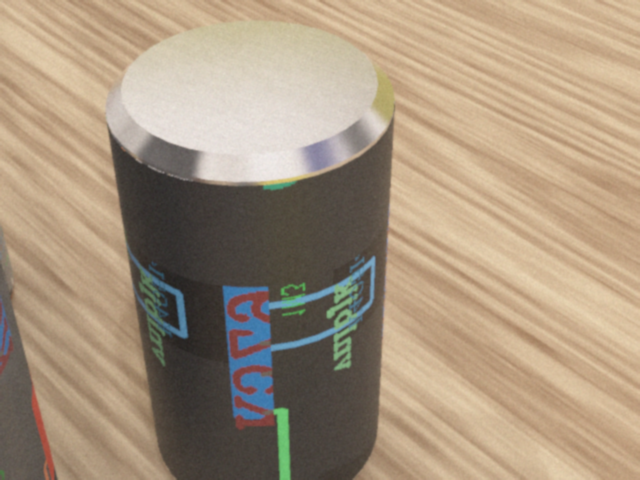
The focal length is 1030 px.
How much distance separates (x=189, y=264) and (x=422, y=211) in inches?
7.08

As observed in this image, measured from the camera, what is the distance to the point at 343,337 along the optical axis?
0.251 m

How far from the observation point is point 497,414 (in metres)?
0.317

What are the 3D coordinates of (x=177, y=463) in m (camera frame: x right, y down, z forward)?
(-0.039, 0.062, 0.285)

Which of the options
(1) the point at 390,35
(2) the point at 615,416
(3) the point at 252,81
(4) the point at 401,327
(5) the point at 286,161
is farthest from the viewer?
(1) the point at 390,35

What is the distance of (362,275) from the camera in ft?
0.801

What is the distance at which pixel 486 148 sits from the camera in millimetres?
427

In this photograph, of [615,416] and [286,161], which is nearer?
[286,161]

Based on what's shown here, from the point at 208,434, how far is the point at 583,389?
4.97 inches

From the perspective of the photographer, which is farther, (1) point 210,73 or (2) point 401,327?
(2) point 401,327

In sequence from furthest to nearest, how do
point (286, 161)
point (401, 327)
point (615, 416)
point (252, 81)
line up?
point (401, 327) > point (615, 416) > point (252, 81) > point (286, 161)

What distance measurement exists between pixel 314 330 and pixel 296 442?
0.128 feet

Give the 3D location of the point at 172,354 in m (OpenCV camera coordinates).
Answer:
(-0.036, 0.028, 0.254)

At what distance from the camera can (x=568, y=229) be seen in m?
0.386

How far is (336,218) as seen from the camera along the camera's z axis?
225 millimetres

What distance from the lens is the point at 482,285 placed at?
36.2 cm

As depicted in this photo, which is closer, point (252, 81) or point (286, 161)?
point (286, 161)

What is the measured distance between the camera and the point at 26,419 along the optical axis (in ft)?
0.735

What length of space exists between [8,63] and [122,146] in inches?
11.25

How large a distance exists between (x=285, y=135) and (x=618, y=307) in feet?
0.593

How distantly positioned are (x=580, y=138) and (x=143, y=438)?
0.228 meters

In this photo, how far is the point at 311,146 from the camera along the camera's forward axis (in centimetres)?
21.4

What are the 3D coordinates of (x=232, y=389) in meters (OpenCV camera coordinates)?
(-0.021, 0.037, 0.252)
